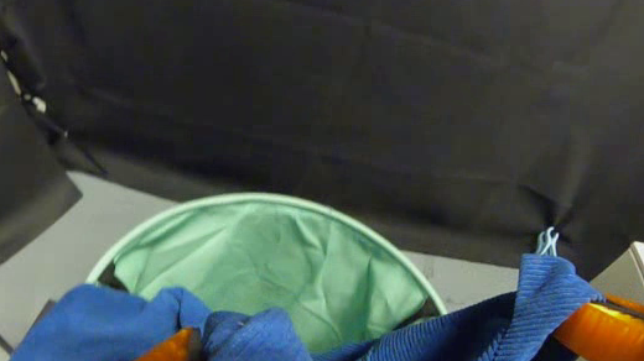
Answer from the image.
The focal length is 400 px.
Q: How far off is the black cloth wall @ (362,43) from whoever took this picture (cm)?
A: 72.8
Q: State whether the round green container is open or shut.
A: Open
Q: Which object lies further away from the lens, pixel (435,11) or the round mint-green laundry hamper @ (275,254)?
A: pixel (435,11)
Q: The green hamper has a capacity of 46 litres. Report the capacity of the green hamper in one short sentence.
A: The green hamper has a capacity of 46 litres.
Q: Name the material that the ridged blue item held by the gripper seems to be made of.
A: Corduroy fabric
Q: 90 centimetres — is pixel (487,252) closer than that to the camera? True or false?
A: False.
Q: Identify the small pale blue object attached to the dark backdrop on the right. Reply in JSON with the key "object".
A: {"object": "clip"}
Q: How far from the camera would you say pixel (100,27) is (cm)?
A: 63.9
